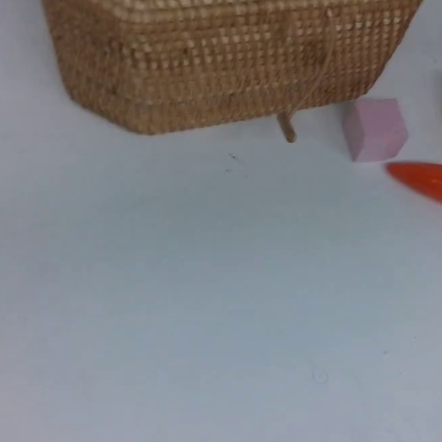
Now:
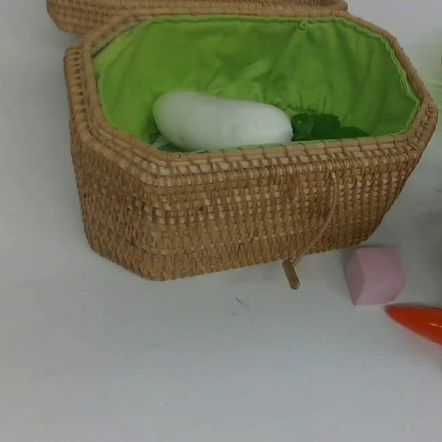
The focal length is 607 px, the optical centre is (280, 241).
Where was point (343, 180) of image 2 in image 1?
[341, 20]
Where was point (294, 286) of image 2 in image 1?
[291, 138]
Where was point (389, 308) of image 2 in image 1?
[390, 166]
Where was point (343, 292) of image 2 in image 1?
[342, 149]
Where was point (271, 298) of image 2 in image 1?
[265, 155]
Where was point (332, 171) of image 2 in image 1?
[328, 8]
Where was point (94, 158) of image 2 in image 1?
out of view
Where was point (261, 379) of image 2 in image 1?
[254, 235]
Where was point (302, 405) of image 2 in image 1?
[297, 262]
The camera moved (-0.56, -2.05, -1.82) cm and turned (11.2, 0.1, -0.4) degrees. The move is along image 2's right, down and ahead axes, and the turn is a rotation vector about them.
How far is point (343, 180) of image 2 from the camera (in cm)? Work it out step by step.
Same point in image 1: (341, 20)
Lens distortion: small
With the camera's turn undone = (341, 20) rotated by (-11.2, -0.1, 0.4) degrees = (338, 147)
Disparity in y = 147 - 180 = -33 px
Pixels from centre = 147 - 241 = -94 px
Depth = (focal length · move down - pixels from centre · move ahead) / disparity = (607 · (-2.05) - (-94) · (-1.82)) / (-33) = (-1244.35 - 171.08) / (-33) = -1415.43 / (-33) = 42.9 cm
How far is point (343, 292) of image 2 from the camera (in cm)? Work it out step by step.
Same point in image 1: (342, 149)
Lens distortion: small
With the camera's turn undone = (342, 149) rotated by (-11.2, -0.1, 0.4) degrees = (341, 269)
Disparity in y = 269 - 292 = -23 px
Pixels from centre = 269 - 241 = 28 px
Depth = (focal length · move down - pixels from centre · move ahead) / disparity = (607 · (-2.05) - 28 · (-1.82)) / (-23) = (-1244.35 - (-50.96)) / (-23) = -1193.39 / (-23) = 51.9 cm
